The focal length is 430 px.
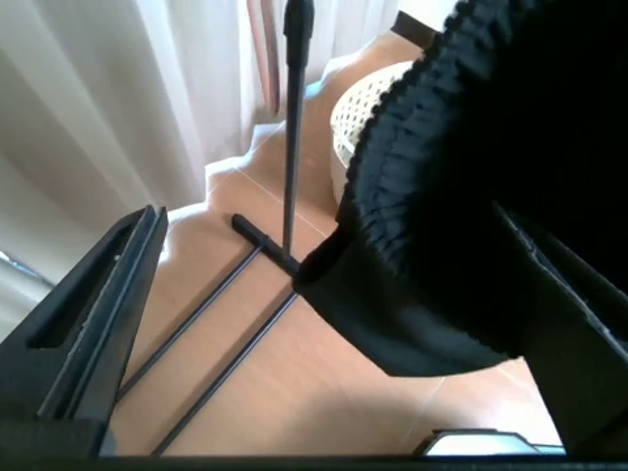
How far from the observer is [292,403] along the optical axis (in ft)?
3.519

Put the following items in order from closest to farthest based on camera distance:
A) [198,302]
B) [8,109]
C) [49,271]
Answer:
[8,109]
[49,271]
[198,302]

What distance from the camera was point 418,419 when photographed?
1.096 meters

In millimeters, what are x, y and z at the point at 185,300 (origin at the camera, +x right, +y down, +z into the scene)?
(-341, 170, 1105)

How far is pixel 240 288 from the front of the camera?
1164 mm

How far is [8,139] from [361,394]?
93.9cm

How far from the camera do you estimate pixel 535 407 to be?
1116mm

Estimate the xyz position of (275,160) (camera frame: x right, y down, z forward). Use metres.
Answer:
(-0.124, -0.236, 1.332)

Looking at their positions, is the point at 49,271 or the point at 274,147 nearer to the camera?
the point at 49,271

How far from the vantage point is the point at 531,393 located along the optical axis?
114.1 centimetres

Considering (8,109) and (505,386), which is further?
(505,386)

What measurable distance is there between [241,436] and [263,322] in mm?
283

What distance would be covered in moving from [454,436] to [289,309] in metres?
0.526

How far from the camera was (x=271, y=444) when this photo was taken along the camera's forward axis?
102.6 cm

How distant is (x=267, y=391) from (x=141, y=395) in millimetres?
307

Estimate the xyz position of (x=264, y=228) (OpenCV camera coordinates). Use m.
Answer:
(-0.144, -0.021, 1.225)

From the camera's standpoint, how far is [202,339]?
107.9 cm

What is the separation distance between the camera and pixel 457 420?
1094 millimetres

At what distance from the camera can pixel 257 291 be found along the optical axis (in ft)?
3.815

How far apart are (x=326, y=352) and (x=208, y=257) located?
41.3 centimetres

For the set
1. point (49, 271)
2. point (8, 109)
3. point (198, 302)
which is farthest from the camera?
point (198, 302)

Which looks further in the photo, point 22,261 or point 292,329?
point 292,329

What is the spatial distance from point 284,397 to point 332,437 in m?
0.152
